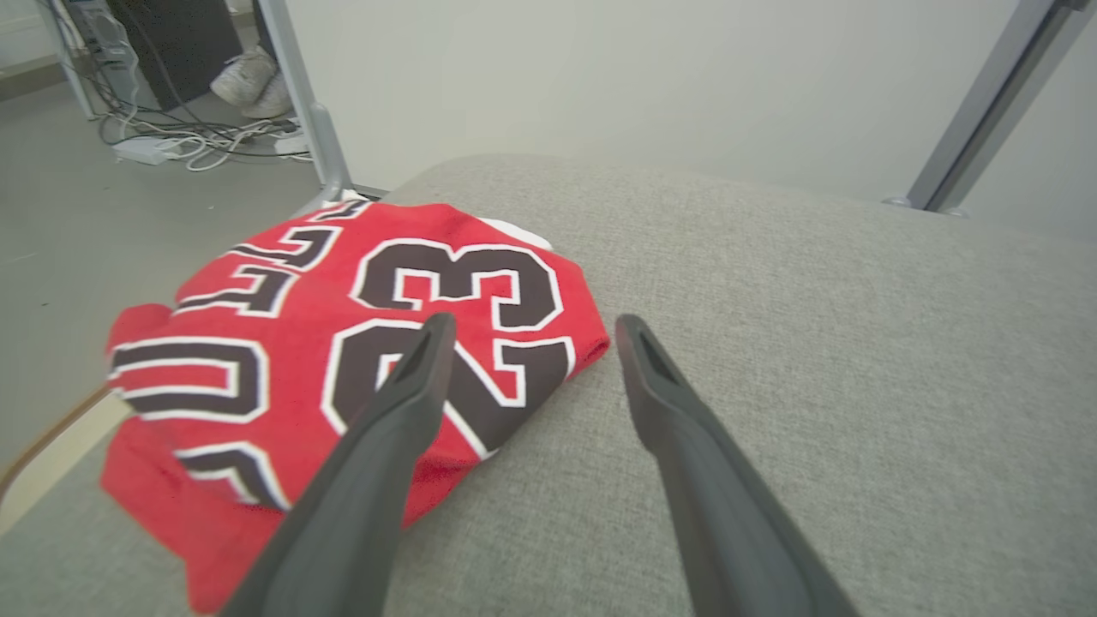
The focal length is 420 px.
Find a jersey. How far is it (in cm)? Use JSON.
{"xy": [257, 342], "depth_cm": 12.7}
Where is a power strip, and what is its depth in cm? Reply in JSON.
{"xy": [171, 142], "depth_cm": 115.1}
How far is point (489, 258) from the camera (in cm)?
17.8
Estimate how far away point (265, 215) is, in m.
0.93
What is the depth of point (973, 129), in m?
0.47
